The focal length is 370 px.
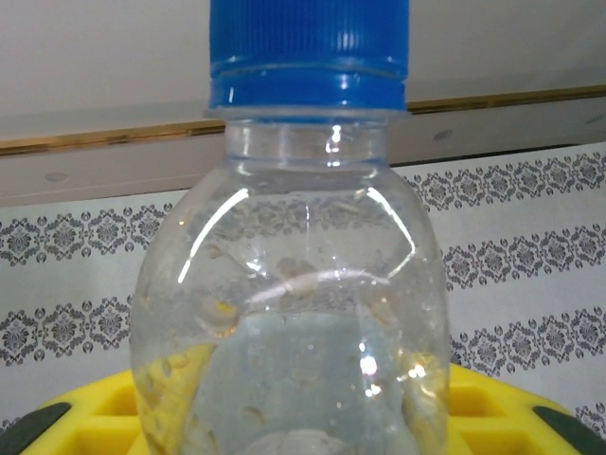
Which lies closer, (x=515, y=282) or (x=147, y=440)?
(x=147, y=440)

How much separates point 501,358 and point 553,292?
0.487 feet

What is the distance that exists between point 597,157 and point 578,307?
0.966ft

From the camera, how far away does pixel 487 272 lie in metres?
0.601

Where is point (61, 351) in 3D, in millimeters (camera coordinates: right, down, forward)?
(-318, 163, 498)

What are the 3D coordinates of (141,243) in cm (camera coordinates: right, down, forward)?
(-23.2, 1.9, 55.5)

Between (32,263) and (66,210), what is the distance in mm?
89

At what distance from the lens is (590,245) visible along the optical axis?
0.631 m

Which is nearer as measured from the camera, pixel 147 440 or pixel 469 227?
pixel 147 440

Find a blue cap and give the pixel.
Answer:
(309,59)

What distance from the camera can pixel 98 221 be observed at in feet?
1.832

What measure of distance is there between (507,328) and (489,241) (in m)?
0.141

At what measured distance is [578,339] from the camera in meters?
0.579

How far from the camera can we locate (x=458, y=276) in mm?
594

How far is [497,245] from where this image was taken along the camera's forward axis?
0.618 m

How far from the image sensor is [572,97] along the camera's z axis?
8.069 feet

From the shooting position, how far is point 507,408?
0.064 metres

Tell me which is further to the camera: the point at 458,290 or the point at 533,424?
the point at 458,290
